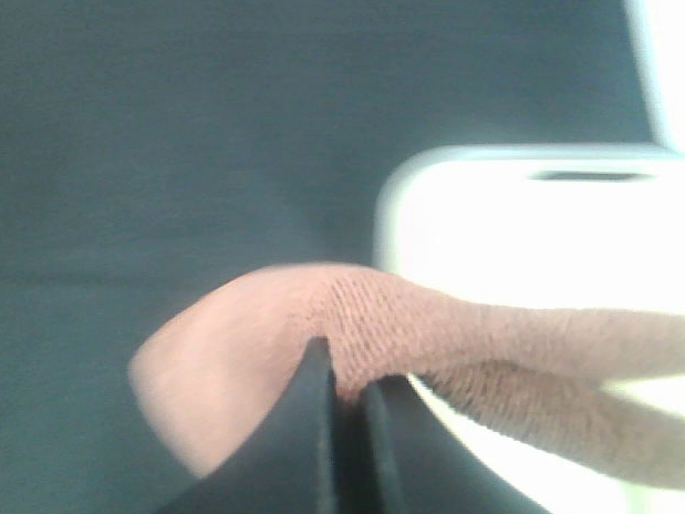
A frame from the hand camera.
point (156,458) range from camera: 18.9 in.
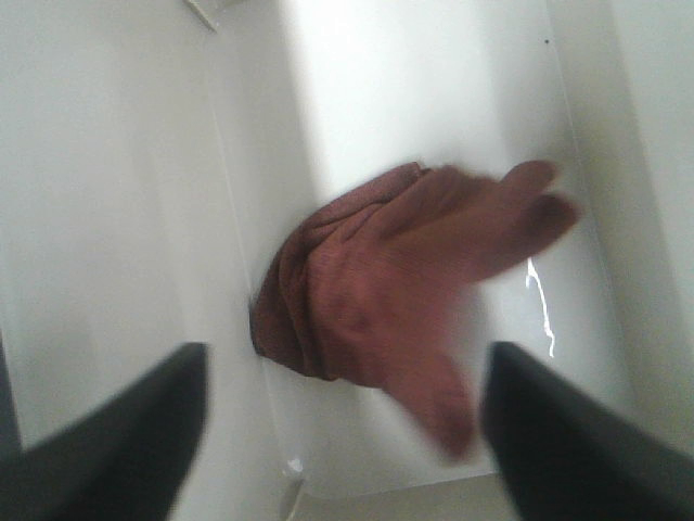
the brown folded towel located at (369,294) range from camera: 12.5 in.
